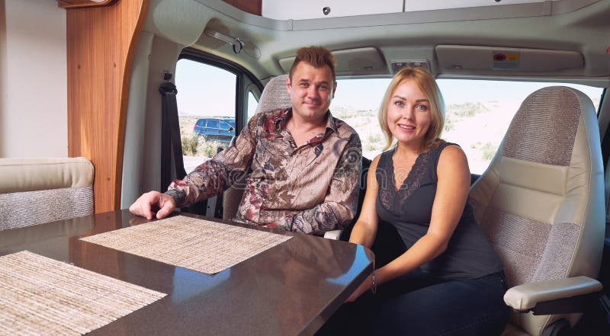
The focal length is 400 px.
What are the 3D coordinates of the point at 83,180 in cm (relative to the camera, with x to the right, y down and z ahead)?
(-109, 6, 195)

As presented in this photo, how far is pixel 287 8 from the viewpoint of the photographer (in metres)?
2.80

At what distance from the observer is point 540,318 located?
1.31m

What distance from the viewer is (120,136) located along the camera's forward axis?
2018 mm

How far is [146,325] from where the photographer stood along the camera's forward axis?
0.65 metres

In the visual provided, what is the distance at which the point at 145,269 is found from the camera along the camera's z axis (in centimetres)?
90

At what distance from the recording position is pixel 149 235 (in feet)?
3.87

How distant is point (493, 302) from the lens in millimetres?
1336

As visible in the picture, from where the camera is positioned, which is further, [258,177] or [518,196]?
[258,177]

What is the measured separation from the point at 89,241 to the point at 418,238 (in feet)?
3.74

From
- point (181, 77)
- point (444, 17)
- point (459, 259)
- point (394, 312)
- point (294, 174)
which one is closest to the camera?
point (394, 312)

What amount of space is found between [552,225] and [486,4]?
4.61ft

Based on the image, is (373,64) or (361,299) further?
(373,64)

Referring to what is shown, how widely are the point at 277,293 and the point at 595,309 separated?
1.14 metres

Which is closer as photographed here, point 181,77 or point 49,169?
point 49,169

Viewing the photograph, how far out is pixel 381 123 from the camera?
5.72ft

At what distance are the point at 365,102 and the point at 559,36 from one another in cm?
151

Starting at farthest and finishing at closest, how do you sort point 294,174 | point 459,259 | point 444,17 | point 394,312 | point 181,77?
1. point 181,77
2. point 444,17
3. point 294,174
4. point 459,259
5. point 394,312

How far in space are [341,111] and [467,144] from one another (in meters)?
1.08

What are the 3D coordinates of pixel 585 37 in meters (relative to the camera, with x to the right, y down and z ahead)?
(1.62, -0.75, 2.28)

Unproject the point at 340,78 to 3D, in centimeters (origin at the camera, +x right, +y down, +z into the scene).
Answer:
(31, -79, 352)

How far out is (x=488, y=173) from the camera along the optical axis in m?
1.84

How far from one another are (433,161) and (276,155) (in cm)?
79
